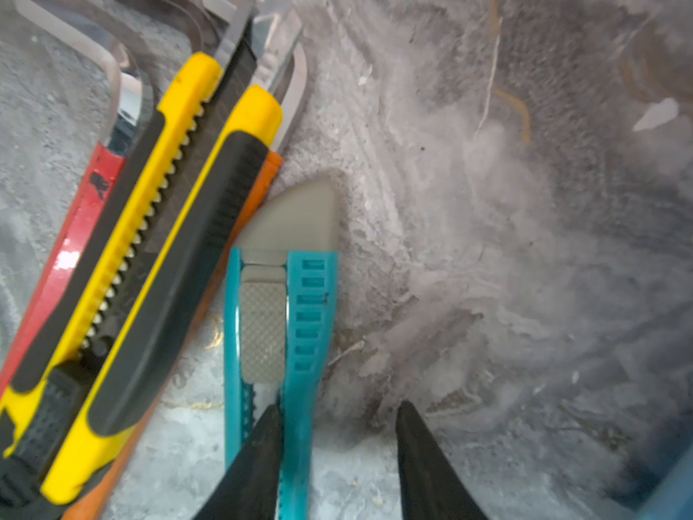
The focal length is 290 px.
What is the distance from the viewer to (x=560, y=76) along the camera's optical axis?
0.090 meters

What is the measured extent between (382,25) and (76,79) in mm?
105

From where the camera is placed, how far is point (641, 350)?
0.098m

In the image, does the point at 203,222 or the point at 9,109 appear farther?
the point at 9,109

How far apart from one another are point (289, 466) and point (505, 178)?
105 mm

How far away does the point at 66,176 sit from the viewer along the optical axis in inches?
3.89

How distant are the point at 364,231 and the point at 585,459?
10.4 centimetres

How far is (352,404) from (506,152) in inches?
3.70

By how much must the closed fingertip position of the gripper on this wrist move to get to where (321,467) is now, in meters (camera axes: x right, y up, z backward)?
(-0.004, -0.022, -0.012)

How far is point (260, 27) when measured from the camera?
77mm

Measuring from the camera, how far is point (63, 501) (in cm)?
8.1

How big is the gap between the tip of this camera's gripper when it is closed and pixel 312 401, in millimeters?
15

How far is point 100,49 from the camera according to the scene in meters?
0.084

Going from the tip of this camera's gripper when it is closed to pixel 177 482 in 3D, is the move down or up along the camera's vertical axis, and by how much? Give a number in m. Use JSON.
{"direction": "down", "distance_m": 0.031}

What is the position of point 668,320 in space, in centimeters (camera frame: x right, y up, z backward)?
(10.2, -1.8, -9.7)

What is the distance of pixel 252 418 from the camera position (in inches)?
3.42

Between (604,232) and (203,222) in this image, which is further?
(604,232)

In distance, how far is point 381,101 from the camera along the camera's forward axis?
0.092 m

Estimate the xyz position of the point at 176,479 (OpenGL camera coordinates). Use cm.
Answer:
(-6.5, -7.9, -10.9)

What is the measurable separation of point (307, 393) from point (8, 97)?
14.2 centimetres

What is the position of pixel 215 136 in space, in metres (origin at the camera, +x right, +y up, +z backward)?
(-0.037, 0.032, -0.079)

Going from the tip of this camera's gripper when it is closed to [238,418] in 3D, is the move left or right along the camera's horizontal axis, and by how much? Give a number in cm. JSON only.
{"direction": "left", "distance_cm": 2.6}

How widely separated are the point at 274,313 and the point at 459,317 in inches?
2.39

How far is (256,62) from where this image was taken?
8.0cm

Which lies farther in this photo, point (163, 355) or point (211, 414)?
point (211, 414)
